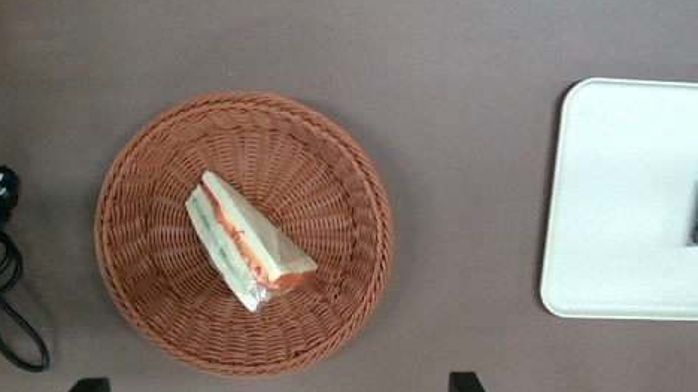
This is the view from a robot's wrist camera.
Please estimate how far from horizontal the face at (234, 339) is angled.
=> 48°
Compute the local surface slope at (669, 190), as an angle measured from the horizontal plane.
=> 0°
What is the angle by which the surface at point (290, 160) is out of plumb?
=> 86°
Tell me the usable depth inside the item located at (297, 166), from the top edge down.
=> 0.047 m
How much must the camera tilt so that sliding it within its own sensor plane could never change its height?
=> 12°
